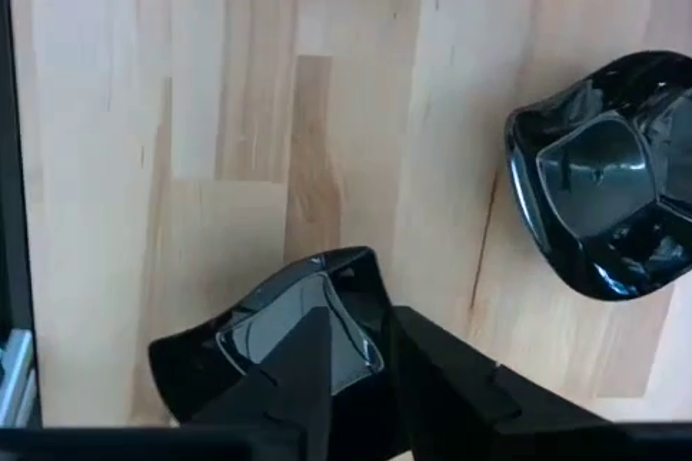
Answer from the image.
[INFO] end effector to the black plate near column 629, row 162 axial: 7.8 centimetres
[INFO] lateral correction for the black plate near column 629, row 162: right
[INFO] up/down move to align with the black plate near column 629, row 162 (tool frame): up by 2.7 centimetres
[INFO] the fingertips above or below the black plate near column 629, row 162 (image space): below
